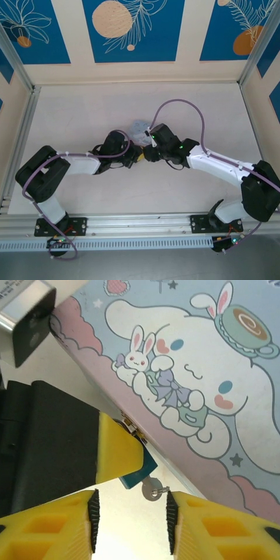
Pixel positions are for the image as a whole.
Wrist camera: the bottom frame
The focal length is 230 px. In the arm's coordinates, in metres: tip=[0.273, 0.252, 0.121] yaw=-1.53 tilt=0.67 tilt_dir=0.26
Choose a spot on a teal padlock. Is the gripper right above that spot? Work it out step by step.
Teal padlock: at (147, 464)
Spot straight below the gripper: (153, 481)
Offset right in the picture ≈ 0.001 m
Offset up in the picture ≈ 0.015 m
Picture right, in the arm's axes = (cos(yaw), sin(yaw)) = (cos(-1.53), sin(-1.53)) = (0.041, -0.999)
Picture up, in the arm's axes = (-sin(yaw), cos(yaw)) = (0.999, 0.041)
Move = offset right × picture right + offset up × picture up = 0.001 × (0.041, -0.999) + 0.015 × (0.999, 0.041) = (0.015, 0.000) m
New position = tip + move = (0.273, 0.252) + (0.015, 0.000) = (0.288, 0.252) m
Distance to move = √(0.015² + 0.000²) = 0.015 m
Lined up (within 0.02 m)? 0.015 < 0.02, so yes
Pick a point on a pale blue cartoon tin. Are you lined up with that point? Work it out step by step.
Pale blue cartoon tin: at (219, 391)
Spot straight below the gripper: (153, 481)
Offset right in the picture ≈ 0.041 m
Offset up in the picture ≈ 0.053 m
Picture right, in the arm's axes = (cos(yaw), sin(yaw)) = (cos(-1.53), sin(-1.53)) = (0.041, -0.999)
Picture up, in the arm's axes = (-sin(yaw), cos(yaw)) = (0.999, 0.041)
Move = offset right × picture right + offset up × picture up = 0.041 × (0.041, -0.999) + 0.053 × (0.999, 0.041) = (0.055, -0.039) m
New position = tip + move = (0.273, 0.252) + (0.055, -0.039) = (0.328, 0.213) m
Distance to move = √(0.055² + (-0.039)²) = 0.067 m
Lined up (within 0.02 m)? 0.067 ≥ 0.02, so no
